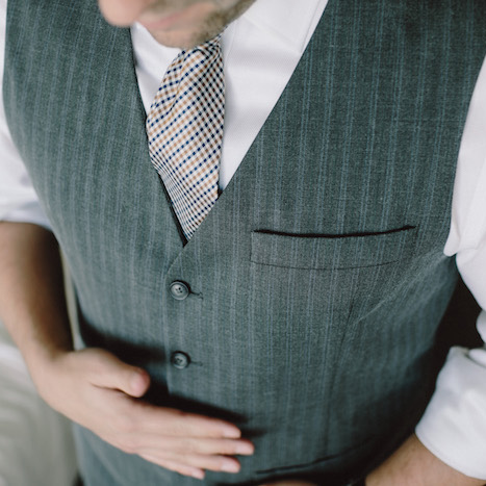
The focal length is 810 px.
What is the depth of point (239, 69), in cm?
60.8
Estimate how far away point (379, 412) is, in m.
0.764
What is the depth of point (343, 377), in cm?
70.2
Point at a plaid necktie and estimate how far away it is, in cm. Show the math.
Position in the image: (188, 131)
Endpoints: (184, 235), (197, 46)
Apparent size = sqrt((197 - 184)^2 + (235 - 46)^2) = 189 px
Physical size ≈ 14.2 cm
Depth = focal length * physical size / apparent size = 810 * 14.2 / 189 = 60.9 cm
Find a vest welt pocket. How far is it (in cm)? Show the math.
Position in the image: (331, 249)
Endpoints: (250, 253), (412, 245)
Apparent size = sqrt((412 - 250)^2 + (253 - 245)^2) = 162 px
Physical size ≈ 12.1 cm
Depth = focal length * physical size / apparent size = 810 * 12.1 / 162 = 60.5 cm
